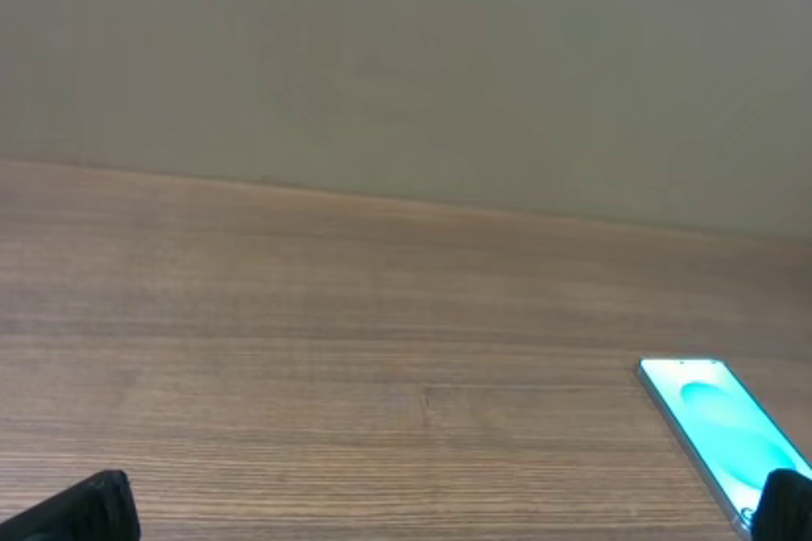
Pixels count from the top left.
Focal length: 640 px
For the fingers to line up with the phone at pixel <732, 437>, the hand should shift 7 in to the right.
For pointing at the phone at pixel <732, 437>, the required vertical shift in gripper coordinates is down.
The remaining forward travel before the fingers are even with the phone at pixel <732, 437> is 9 in.
